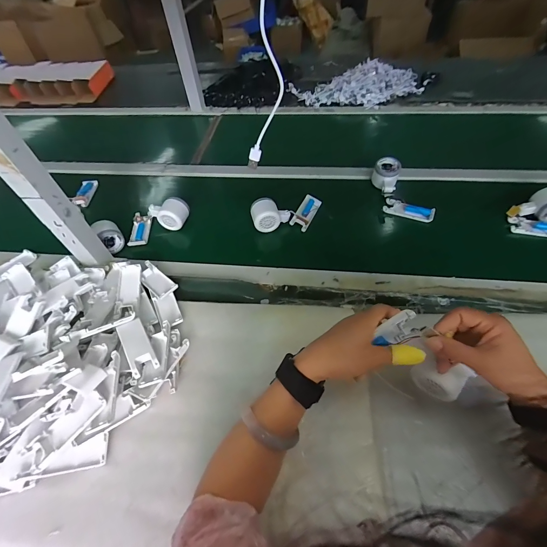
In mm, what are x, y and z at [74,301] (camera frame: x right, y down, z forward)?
(-345, 48, 521)

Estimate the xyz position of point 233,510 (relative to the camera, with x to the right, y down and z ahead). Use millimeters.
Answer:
(-40, 236, 299)

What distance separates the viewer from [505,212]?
63.1cm

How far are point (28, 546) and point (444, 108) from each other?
129.2 centimetres

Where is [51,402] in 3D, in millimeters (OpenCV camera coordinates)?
(-297, 173, 401)

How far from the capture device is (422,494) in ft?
1.189

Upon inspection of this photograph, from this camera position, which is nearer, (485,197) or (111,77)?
(485,197)

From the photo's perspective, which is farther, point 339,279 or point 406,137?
point 406,137

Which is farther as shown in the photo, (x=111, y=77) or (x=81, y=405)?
(x=111, y=77)

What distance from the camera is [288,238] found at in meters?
0.686

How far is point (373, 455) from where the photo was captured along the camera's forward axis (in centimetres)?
38.9

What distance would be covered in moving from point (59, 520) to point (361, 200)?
80.6cm

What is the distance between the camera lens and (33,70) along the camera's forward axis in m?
1.255

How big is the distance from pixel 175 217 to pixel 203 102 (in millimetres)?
563

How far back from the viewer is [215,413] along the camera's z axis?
42.0cm

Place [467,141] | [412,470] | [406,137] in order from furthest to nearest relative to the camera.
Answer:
[406,137], [467,141], [412,470]

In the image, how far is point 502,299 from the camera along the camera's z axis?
1.745 feet

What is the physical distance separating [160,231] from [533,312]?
740 millimetres

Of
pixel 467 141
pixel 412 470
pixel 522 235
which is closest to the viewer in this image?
pixel 412 470

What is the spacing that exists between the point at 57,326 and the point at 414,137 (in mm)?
1330

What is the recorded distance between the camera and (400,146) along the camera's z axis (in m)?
1.291

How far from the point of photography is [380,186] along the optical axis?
0.703m

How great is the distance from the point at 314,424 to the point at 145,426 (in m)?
0.238
